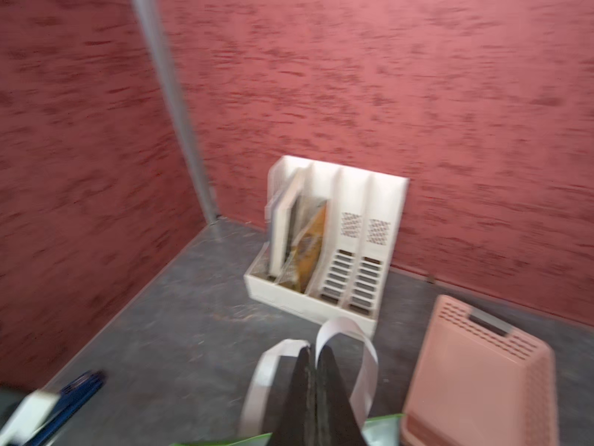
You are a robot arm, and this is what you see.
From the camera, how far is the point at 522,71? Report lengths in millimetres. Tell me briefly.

384 mm from the camera.

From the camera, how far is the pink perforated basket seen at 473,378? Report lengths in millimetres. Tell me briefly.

507 mm from the camera.

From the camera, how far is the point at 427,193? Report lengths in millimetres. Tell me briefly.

576 mm from the camera.

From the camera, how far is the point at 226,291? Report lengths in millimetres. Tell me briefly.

713 mm from the camera.

